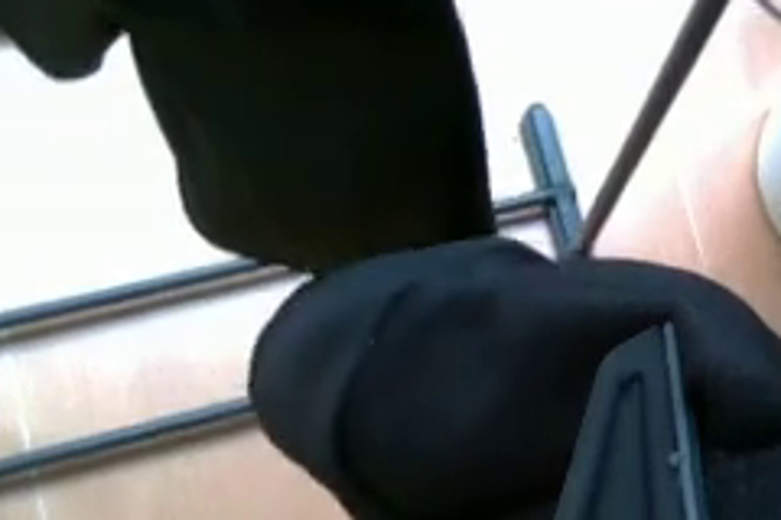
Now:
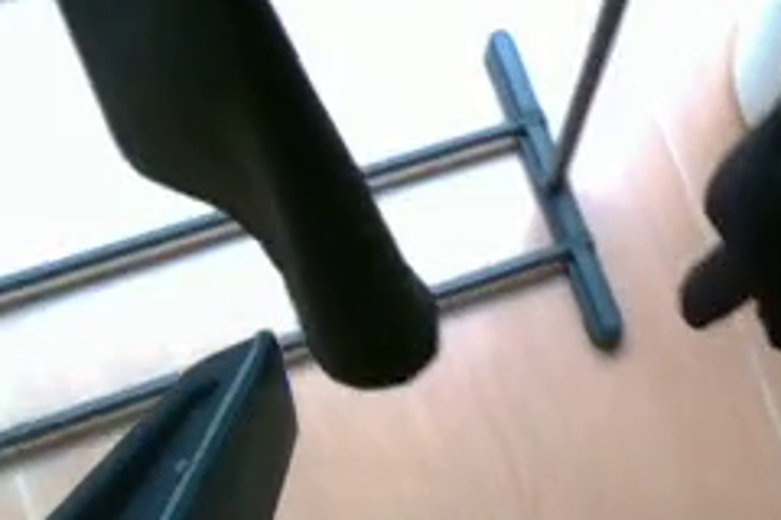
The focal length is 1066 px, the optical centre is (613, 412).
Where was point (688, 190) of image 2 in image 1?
[704, 272]
